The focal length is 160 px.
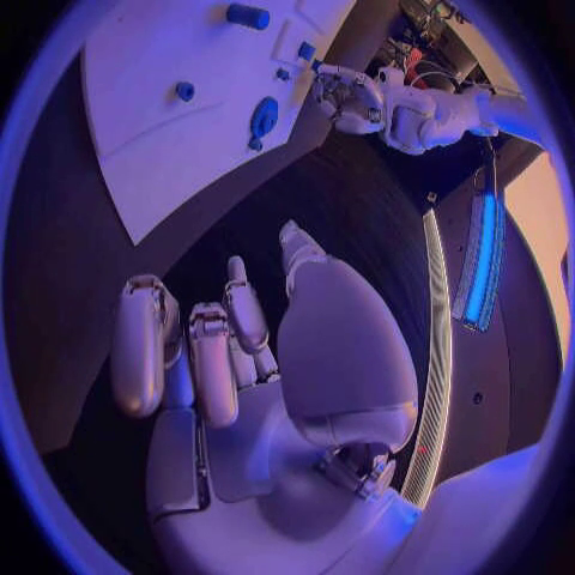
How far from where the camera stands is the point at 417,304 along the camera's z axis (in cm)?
125.6

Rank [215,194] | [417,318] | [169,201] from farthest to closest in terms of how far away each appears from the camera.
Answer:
[417,318] → [215,194] → [169,201]

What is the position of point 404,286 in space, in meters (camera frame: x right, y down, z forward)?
(1.102, -0.005, 1.238)

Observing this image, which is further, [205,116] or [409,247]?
[409,247]

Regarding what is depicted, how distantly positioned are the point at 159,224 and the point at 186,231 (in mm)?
77

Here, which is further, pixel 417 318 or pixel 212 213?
pixel 417 318

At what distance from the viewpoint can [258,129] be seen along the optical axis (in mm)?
222

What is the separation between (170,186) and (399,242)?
1851 mm

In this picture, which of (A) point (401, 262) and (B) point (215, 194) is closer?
(B) point (215, 194)

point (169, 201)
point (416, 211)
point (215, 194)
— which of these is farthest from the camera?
point (416, 211)

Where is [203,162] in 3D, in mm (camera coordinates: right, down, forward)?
(-116, -144, 188)

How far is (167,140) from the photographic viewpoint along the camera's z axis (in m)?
0.12

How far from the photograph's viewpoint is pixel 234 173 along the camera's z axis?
282mm

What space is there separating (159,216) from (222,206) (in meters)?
0.17

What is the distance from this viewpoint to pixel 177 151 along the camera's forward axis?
13.8cm

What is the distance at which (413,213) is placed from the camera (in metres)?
1.81

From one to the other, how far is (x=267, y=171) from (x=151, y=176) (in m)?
0.35

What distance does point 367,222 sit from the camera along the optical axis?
127.7cm

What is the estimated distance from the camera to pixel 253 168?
13.19 inches

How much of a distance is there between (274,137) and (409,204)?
2521mm

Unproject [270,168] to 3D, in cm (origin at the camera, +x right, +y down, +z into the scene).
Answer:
(-3.9, -27.3, 41.3)

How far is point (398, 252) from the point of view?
1.34 metres

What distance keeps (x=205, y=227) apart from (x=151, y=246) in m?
0.14
